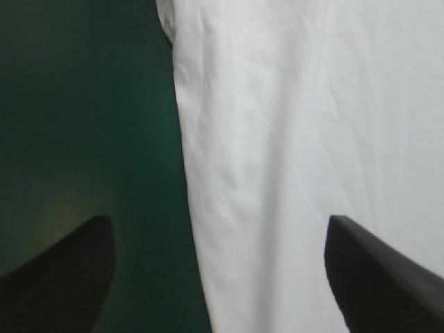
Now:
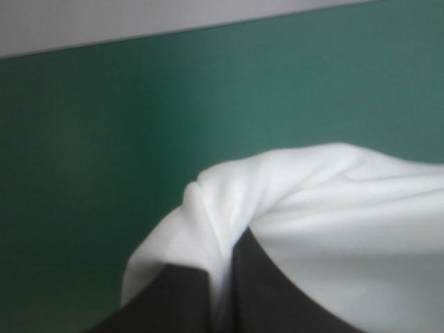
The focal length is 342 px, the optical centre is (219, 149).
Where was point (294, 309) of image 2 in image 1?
on the gripper
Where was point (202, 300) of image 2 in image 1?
on the gripper
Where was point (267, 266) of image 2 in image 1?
on the gripper
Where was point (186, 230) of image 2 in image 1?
moved
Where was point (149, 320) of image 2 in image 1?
on the gripper
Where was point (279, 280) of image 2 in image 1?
on the gripper
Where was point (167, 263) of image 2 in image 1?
on the gripper
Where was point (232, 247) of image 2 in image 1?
moved
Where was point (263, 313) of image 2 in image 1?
on the gripper
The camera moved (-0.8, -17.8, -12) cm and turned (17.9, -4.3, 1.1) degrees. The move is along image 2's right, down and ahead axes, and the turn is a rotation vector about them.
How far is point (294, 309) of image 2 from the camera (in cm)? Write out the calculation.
Same point in image 1: it moves with the camera, so can't triangulate
Depth by eye ≈ 6.6 cm
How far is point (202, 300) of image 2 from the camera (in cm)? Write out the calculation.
Same point in image 1: it moves with the camera, so can't triangulate
Depth by eye ≈ 7.0 cm
